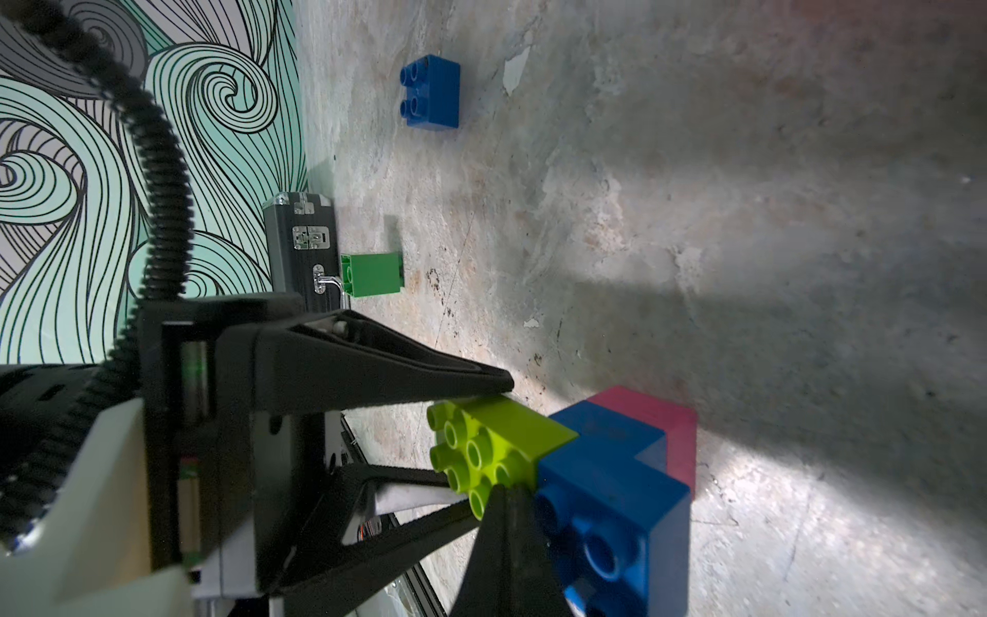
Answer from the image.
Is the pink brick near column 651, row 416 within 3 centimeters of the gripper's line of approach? No
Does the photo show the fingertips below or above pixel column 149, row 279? Below
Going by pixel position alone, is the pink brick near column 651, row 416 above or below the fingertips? Above
